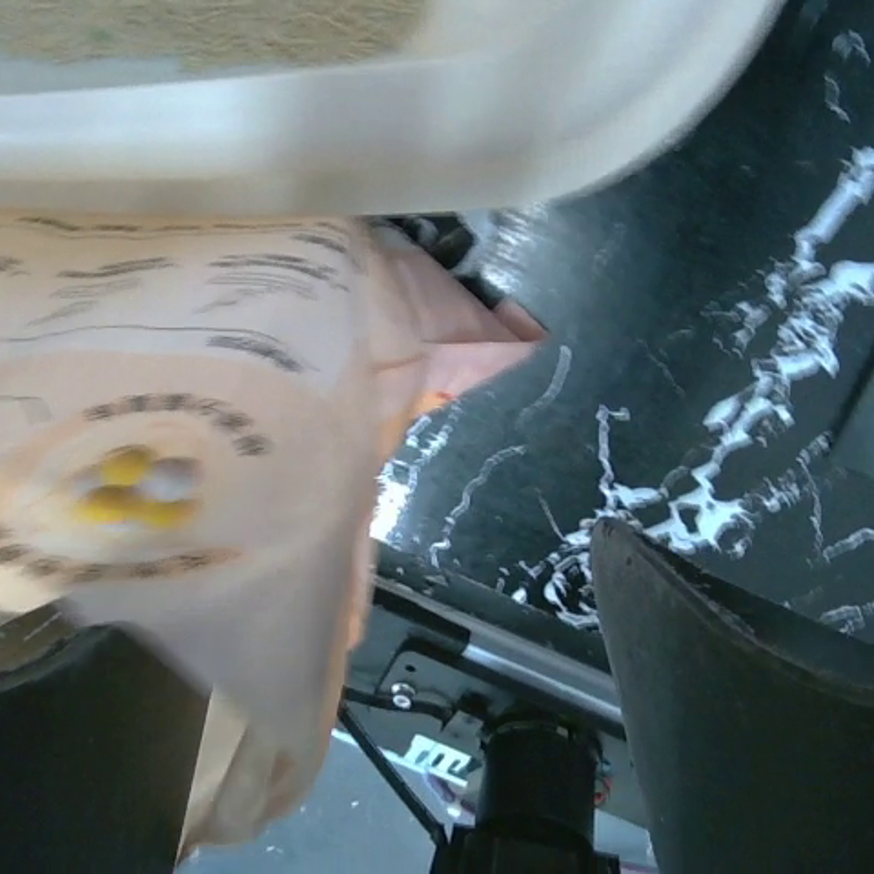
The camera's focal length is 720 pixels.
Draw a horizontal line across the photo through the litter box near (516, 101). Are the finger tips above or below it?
below
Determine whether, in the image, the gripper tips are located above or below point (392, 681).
above
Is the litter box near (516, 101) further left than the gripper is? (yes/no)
no
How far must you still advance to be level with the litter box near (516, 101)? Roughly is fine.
3 inches
